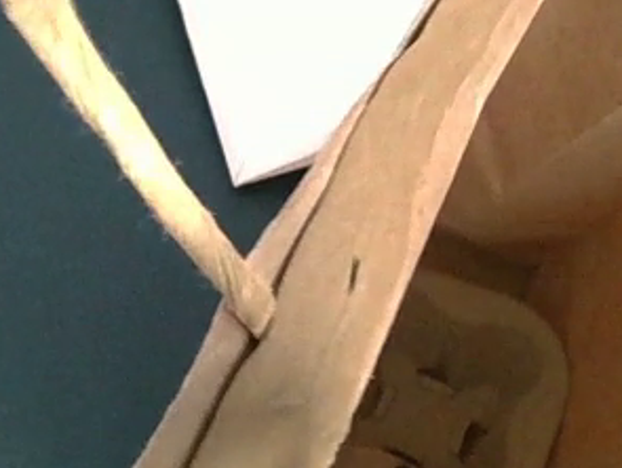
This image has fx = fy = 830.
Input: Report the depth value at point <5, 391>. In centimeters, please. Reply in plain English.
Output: The camera is separated from point <5, 391> by 36.2 cm.
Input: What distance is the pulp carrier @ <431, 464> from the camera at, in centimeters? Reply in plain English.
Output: The distance from the camera to the pulp carrier @ <431, 464> is 34.5 cm.
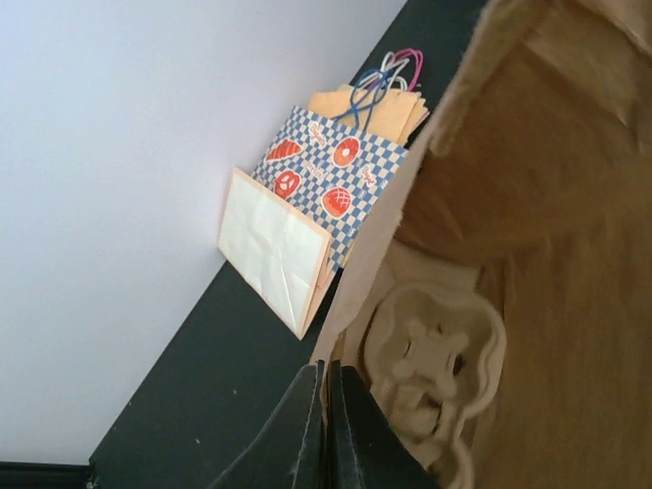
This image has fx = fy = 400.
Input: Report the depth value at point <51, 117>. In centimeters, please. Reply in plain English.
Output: The camera is separated from point <51, 117> by 48.0 cm.
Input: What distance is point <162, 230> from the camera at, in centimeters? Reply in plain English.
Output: The distance from the camera to point <162, 230> is 62.3 cm.
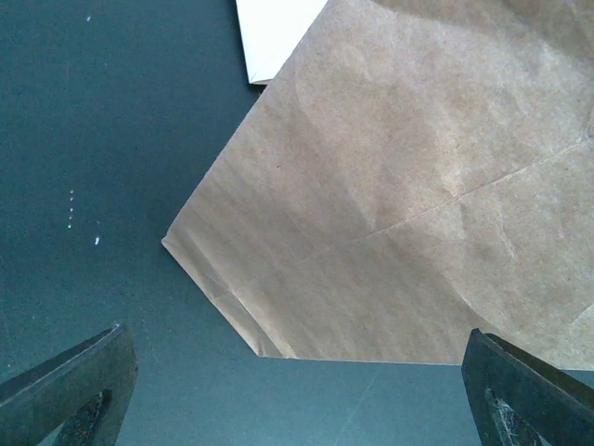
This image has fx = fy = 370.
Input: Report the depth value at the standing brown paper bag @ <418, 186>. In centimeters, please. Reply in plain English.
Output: The camera is separated from the standing brown paper bag @ <418, 186> by 10.1 cm.
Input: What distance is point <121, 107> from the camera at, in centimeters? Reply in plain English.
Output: The distance from the camera to point <121, 107> is 30.6 cm.
